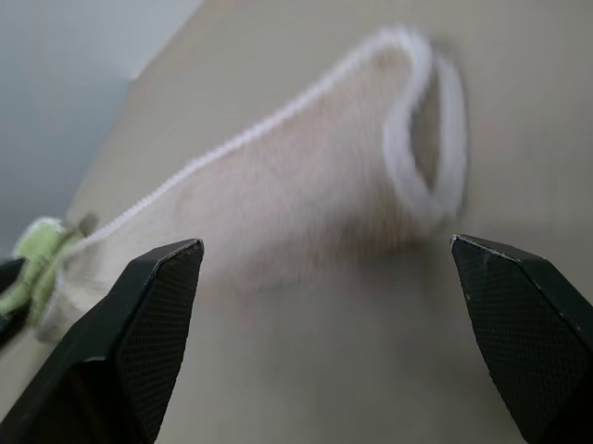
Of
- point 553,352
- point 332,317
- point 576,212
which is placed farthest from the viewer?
point 332,317

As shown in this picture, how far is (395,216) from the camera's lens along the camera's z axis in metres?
0.138

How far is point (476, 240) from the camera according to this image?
9.3 centimetres

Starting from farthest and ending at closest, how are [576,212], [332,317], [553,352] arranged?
1. [332,317]
2. [576,212]
3. [553,352]

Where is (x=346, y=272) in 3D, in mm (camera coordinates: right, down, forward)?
(21, 20, 145)

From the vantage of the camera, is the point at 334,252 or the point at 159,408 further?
the point at 334,252

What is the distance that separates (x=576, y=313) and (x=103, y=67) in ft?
3.340

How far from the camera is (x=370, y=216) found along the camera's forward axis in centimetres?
14.6

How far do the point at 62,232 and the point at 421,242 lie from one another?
501 millimetres

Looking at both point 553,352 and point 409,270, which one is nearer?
point 553,352

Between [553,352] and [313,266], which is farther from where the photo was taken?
[313,266]

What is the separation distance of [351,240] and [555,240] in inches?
2.69

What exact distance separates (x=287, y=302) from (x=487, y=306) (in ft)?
0.305

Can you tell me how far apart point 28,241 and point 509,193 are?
2.048 ft

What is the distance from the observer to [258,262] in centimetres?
18.6

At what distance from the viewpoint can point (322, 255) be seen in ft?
0.516

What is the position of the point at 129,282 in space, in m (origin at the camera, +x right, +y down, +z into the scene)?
(-0.031, 0.012, 0.069)

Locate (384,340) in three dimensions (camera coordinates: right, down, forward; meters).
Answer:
(0.030, 0.039, 0.118)

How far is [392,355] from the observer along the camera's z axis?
0.112 meters

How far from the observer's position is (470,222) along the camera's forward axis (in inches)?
4.71

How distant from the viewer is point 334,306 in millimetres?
143

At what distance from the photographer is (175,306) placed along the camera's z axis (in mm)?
80
